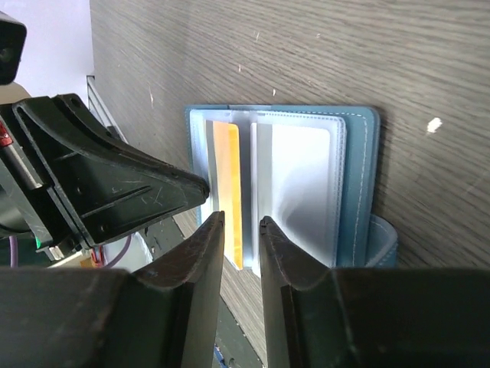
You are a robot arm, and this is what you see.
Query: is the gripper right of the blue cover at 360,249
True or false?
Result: false
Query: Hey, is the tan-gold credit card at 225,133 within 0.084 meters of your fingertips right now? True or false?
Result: true
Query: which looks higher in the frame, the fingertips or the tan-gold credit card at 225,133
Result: the tan-gold credit card at 225,133
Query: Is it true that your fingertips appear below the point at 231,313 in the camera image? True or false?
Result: false
